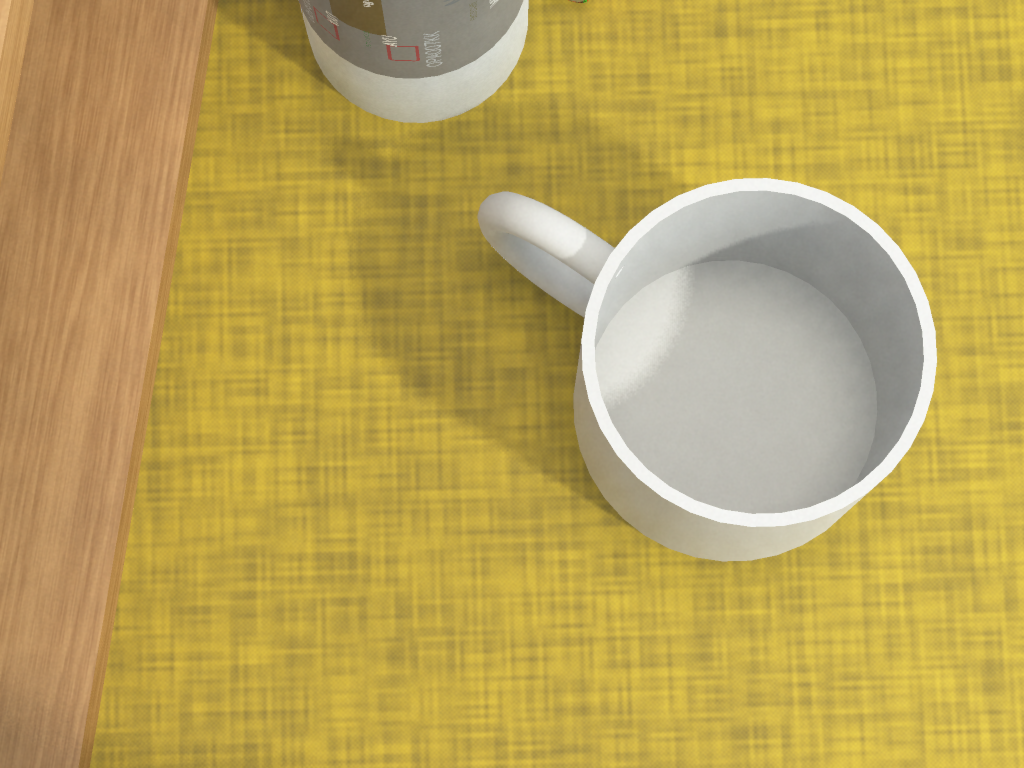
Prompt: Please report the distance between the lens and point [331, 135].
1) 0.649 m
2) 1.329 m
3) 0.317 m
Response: 1

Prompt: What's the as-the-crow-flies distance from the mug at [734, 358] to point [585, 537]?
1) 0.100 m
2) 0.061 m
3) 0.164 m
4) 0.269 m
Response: 2

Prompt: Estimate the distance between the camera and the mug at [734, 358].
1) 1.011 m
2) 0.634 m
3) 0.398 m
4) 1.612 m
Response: 2

